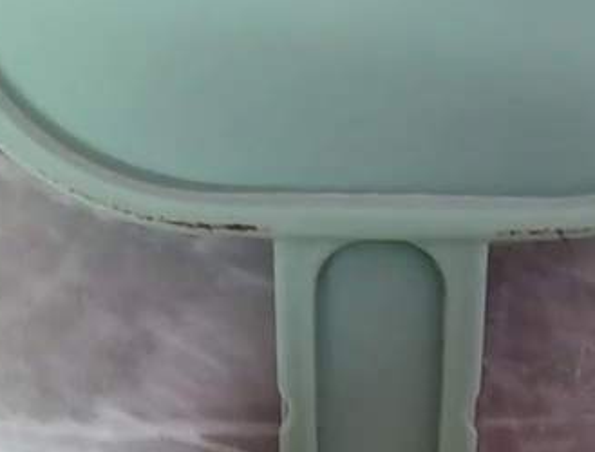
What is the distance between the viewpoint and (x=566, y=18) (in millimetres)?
76

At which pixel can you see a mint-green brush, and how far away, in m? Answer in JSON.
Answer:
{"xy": [377, 18], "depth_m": 0.078}

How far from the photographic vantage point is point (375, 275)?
8.2 cm

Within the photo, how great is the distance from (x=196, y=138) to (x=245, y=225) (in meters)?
0.01

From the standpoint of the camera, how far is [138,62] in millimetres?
81

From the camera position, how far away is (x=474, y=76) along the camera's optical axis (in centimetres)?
7.8

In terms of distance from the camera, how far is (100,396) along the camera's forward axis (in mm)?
93

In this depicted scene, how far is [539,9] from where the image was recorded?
76 millimetres

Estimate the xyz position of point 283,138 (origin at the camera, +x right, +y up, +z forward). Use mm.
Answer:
(-2, 9, 80)

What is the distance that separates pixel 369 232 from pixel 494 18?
26 millimetres

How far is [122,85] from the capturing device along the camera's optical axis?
82 mm

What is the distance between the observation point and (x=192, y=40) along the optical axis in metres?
0.08

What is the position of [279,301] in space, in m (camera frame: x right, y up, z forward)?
(-0.002, -0.008, 0.083)

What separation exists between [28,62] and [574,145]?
6.2 cm
